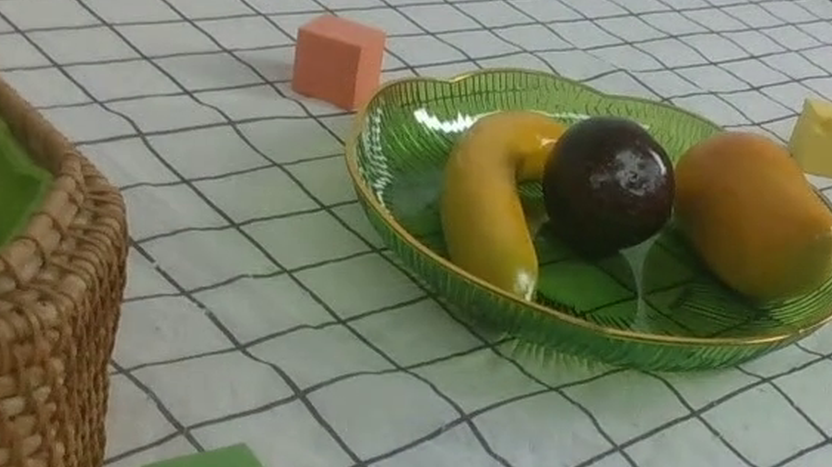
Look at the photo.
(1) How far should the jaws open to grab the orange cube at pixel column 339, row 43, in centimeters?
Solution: Roughly 4.6 cm.
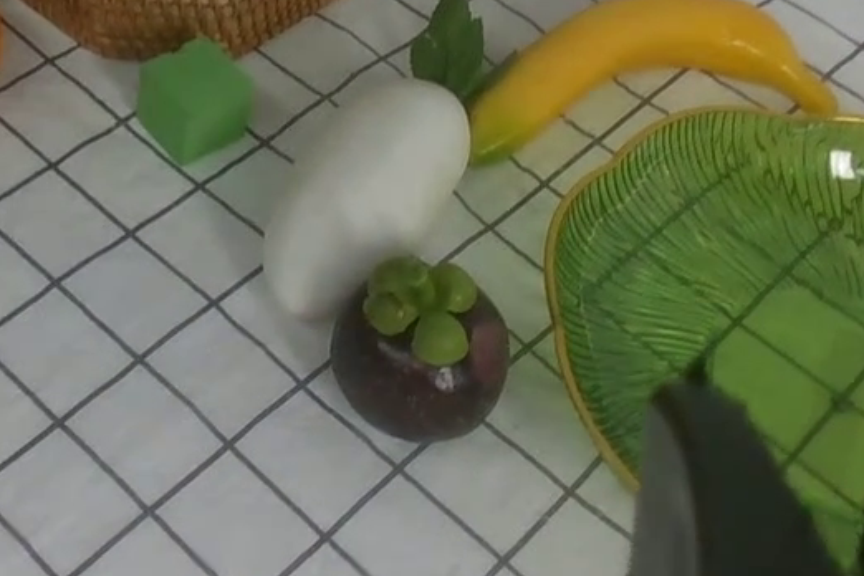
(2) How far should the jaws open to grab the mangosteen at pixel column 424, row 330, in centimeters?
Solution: Roughly 6.2 cm.
